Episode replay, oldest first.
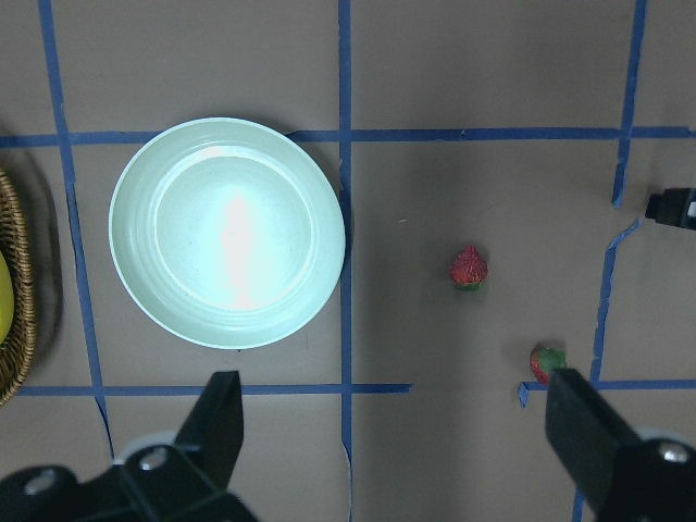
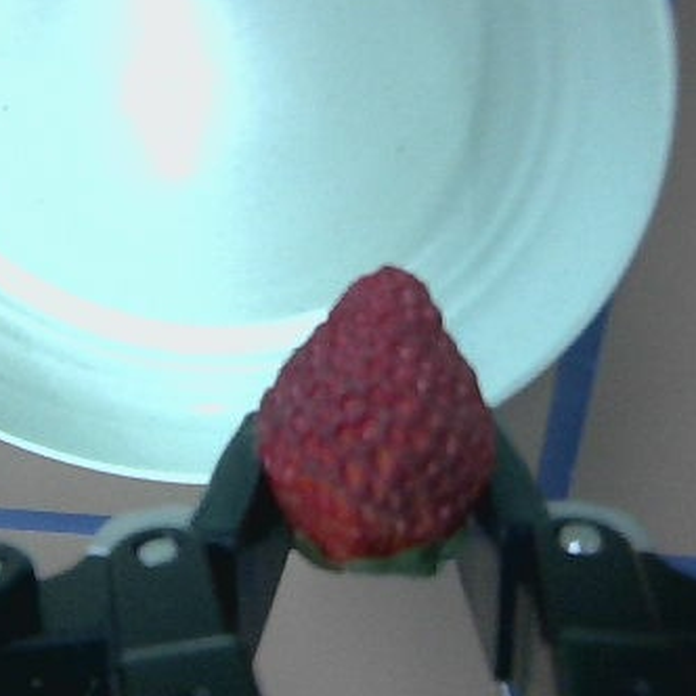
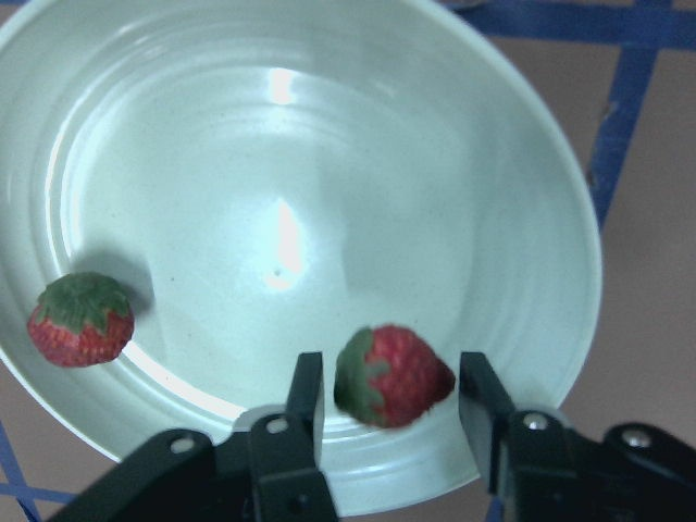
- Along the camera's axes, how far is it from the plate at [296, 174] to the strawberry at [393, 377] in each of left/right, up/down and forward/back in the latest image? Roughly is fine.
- 0.03m to the right / 0.06m down / 0.04m back
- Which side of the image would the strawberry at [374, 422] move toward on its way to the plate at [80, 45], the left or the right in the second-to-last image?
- left
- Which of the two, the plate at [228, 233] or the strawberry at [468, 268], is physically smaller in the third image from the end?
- the strawberry
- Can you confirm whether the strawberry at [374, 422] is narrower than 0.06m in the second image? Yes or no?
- yes
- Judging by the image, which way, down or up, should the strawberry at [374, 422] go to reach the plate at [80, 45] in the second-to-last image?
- up
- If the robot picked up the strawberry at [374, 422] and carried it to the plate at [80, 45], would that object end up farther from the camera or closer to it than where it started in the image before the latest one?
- farther
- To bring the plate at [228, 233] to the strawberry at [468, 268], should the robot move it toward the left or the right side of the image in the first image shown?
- right
